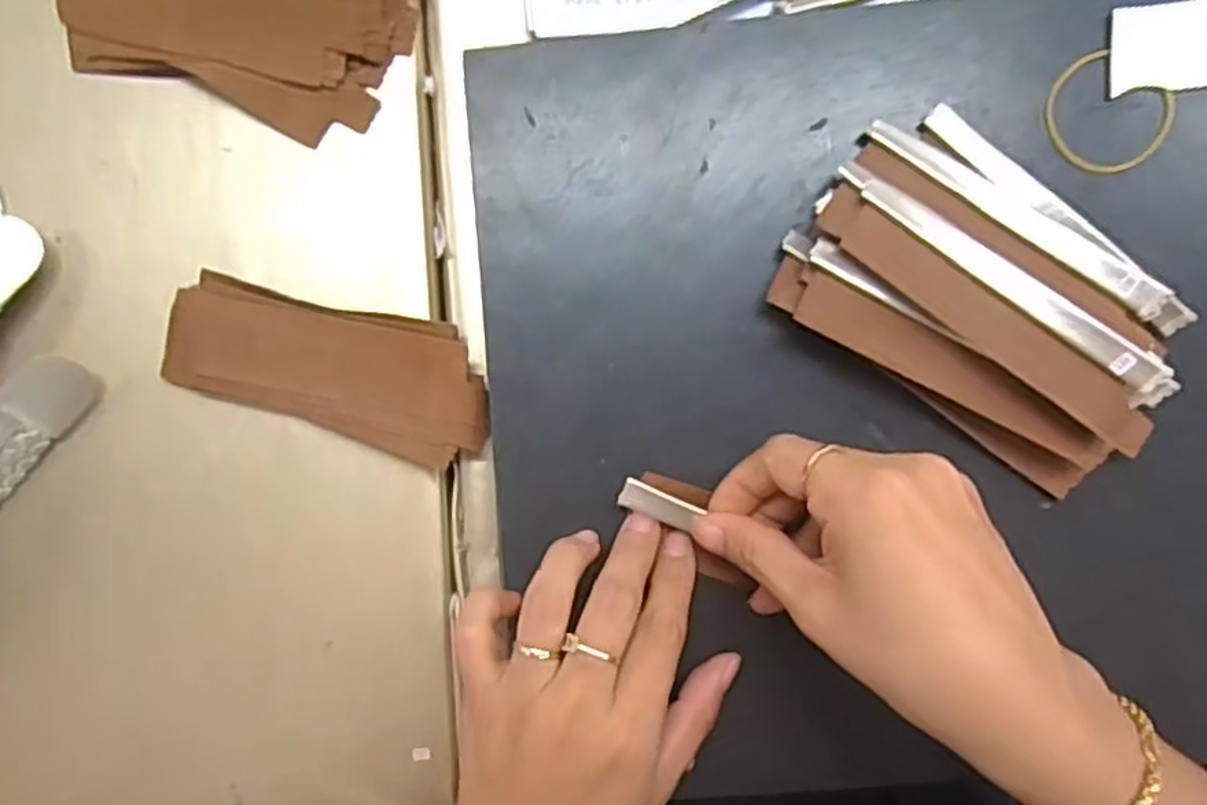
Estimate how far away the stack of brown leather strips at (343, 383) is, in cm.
33.6
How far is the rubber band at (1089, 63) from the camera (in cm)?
30.6
